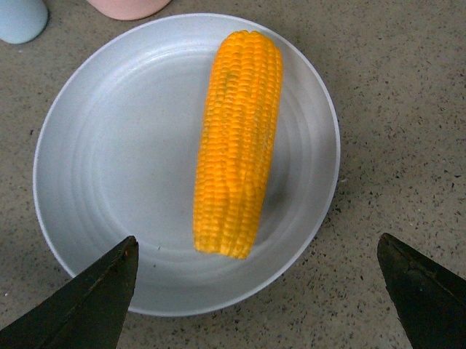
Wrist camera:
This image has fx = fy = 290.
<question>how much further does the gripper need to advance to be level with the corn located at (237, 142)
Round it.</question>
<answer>3 in along the approach axis.</answer>
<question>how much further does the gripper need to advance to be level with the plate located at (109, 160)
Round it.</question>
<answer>5 in along the approach axis.</answer>
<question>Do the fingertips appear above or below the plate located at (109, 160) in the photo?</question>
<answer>The fingertips appear below the plate located at (109, 160) in the photo.</answer>
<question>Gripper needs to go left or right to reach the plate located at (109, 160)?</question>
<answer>Should be left.</answer>
